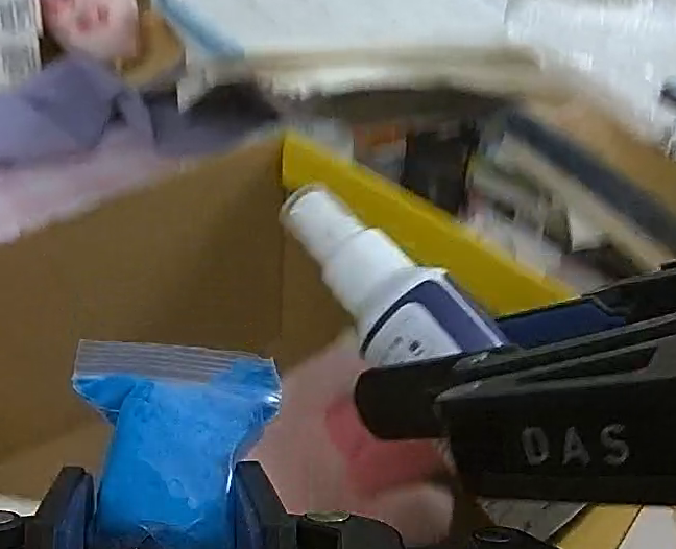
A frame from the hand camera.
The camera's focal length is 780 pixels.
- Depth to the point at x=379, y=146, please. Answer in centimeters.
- 57.6 cm.
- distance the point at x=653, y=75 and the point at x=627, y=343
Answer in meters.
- 0.436 m.
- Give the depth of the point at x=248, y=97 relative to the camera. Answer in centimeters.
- 62.9 cm.
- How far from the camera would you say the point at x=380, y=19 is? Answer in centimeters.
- 57.5 cm.
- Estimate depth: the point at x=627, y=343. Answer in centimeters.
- 12.2 cm.
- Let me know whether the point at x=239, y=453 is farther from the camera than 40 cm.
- No.
